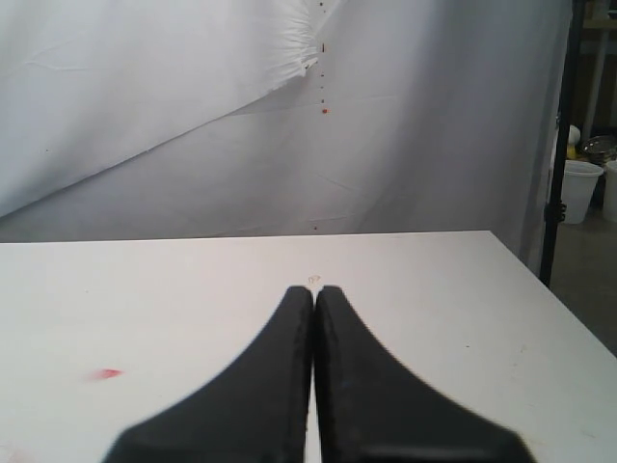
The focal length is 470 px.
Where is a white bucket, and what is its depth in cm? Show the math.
Pixel: (581, 176)
Edge pixels: (576, 222), (585, 162)
Span in the image = sqrt((585 - 576)**2 + (222 - 162)**2) = 61 px
Physical span ~ 34.8 cm
Distance = focal length * physical span / span in the image = 470 * 34.8 / 61 = 268.1 cm
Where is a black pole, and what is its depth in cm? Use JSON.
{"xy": [553, 214], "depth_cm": 102.2}
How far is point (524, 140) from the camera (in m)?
1.029
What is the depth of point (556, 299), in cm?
57.7
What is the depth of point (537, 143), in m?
1.032
